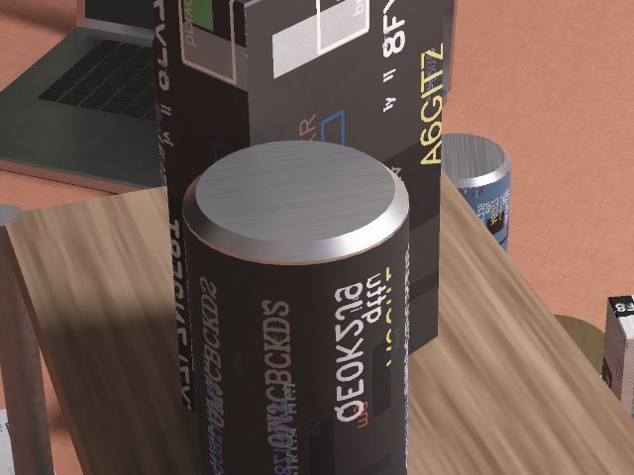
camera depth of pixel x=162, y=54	23.1 inches.
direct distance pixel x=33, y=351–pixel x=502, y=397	9.2 inches.
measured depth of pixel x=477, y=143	46.9 inches.
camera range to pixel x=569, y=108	58.5 inches.
